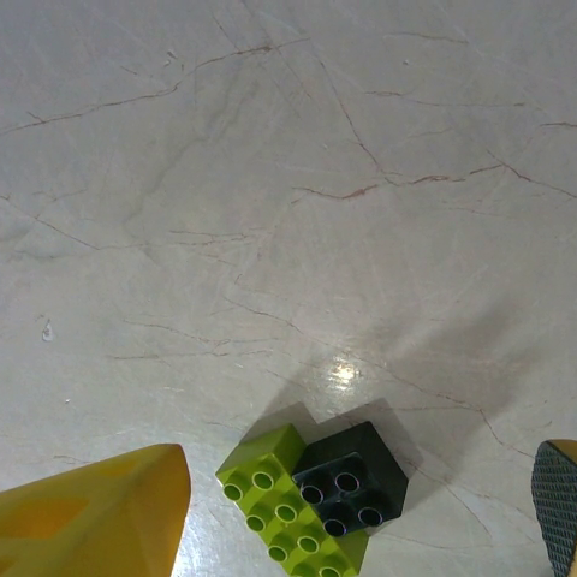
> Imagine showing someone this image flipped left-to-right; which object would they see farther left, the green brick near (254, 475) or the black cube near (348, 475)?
the black cube
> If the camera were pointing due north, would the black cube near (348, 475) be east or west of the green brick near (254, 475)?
east
